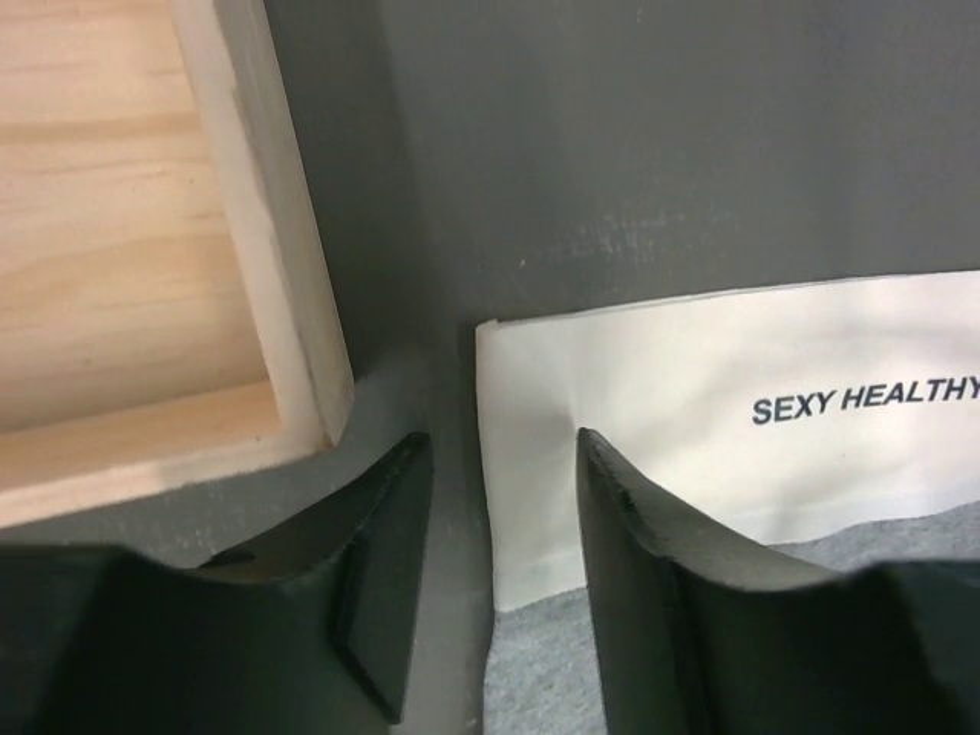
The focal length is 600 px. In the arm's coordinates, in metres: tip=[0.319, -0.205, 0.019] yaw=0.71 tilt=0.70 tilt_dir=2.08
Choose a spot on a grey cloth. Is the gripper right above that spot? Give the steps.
Grey cloth: pixel (542, 669)
Going straight down, the gripper lands at: (498, 439)
Offset right in the image ≈ 0.012 m
Offset up in the image ≈ -0.072 m
Image right, in the arm's axes = (cos(yaw), sin(yaw)) = (cos(0.71), sin(0.71)) = (0.758, 0.652)
Image up, in the arm's axes = (-sin(yaw), cos(yaw)) = (-0.652, 0.758)
Move = offset right · image right + offset up · image up = 0.012 · (0.758, 0.652) + (-0.072) · (-0.652, 0.758) = (0.056, -0.047) m
New position = tip + move = (0.319, -0.205) + (0.056, -0.047) = (0.375, -0.252) m
Distance to move = √(0.056² + (-0.047)²) = 0.073 m
Lined up (within 0.02 m)? 0.073 ≥ 0.02, so no
